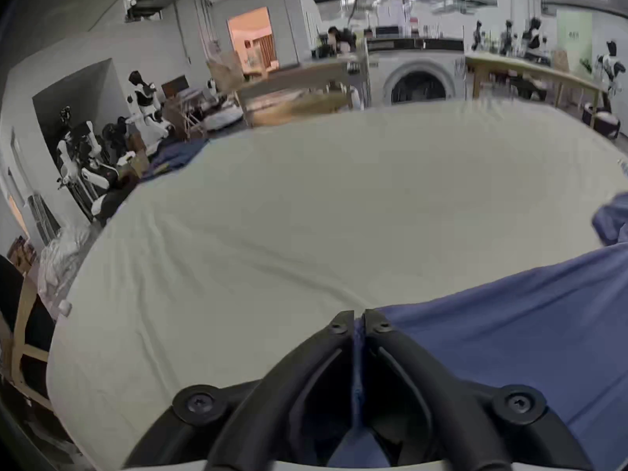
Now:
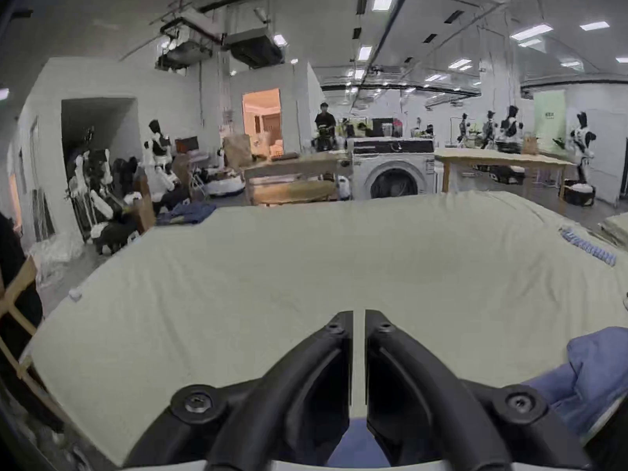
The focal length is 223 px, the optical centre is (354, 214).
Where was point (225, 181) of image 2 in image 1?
[221, 113]
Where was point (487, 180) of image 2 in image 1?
[507, 94]
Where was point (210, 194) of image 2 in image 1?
[208, 130]
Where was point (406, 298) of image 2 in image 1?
[499, 253]
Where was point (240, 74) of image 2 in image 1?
[221, 1]
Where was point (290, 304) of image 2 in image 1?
[323, 280]
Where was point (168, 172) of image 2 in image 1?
[160, 120]
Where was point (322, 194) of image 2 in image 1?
[330, 107]
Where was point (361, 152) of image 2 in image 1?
[378, 50]
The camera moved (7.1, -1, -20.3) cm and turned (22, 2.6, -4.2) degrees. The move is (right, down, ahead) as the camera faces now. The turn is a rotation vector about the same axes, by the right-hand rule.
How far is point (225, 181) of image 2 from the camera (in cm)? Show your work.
In image 1: (221, 113)
Lens distortion: too large to triangulate
Depth ~ 343.0 cm
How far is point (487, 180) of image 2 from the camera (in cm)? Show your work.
In image 1: (507, 94)
Lens distortion: too large to triangulate
Depth ~ 408.2 cm
